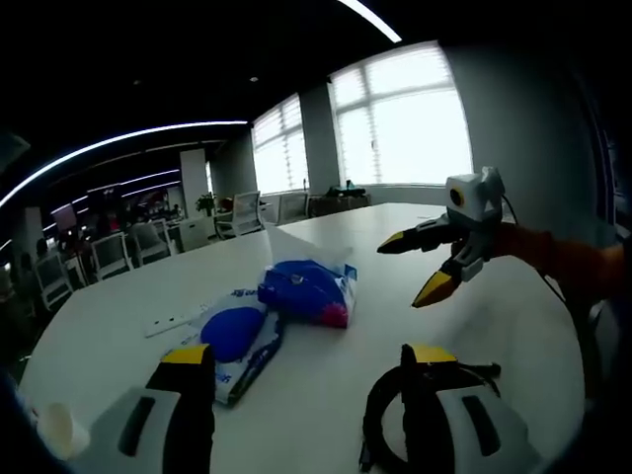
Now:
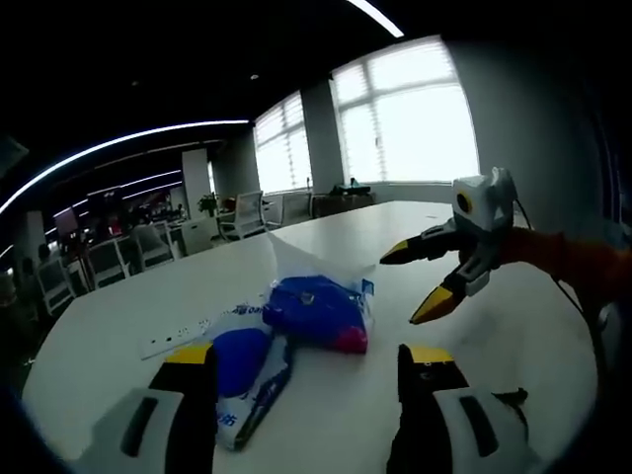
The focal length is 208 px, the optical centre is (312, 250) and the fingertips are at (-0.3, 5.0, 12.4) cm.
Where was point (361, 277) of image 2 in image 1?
[344, 262]
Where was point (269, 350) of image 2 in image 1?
[262, 324]
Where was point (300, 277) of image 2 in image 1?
[292, 261]
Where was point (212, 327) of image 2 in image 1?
[212, 307]
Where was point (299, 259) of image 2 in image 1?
[291, 244]
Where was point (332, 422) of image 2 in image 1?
[315, 381]
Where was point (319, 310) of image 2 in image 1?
[307, 290]
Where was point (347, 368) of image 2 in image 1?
[331, 339]
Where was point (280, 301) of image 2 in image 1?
[274, 281]
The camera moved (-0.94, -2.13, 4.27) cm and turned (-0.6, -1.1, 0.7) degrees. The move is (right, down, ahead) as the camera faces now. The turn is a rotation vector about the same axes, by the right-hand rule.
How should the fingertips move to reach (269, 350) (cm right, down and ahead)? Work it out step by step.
Match in image 1: (262, 324)
Lens distortion: too large to triangulate
Depth by eye ≈ 23.5 cm
Right of the camera ≈ -5.4 cm
Down from the camera ≈ 12.4 cm
Offset = (right, down, depth) - fingertips = (-5.4, 12.4, 23.5) - (-0.3, 5.0, 12.4) = (-5.1, 7.4, 11.1) cm
Between the fingers? no
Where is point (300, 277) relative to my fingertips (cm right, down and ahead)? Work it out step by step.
Match in image 1: (292, 261)
Lens distortion: small
With the camera's turn undone = (292, 261) rotated by (0.6, 1.1, -0.7) degrees = (296, 259)
Disparity in y = 259 - 277 = -18 px
Pixels from centre = 259 - 250 = 9 px
Depth = (focal length * move down - pixels from centre * move ahead) / disparity = (208 * (-2.13) - 9 * 4.27) / (-18) = (-443.04 - 38.43) / (-18) = -481.47 / (-18) = 26.7 cm
Right of the camera = (x - centre x) * depth / focal length = (300 - 312) * 26.7 / 208 = -1.5 cm
Down from the camera = (y - centre y) * depth / focal length = (277 - 250) * 26.7 / 208 = 3.5 cm
Offset = (right, down, depth) - fingertips = (-1.5, 3.5, 26.7) - (-0.3, 5.0, 12.4) = (-1.2, -1.5, 14.3) cm
Between the fingers? no
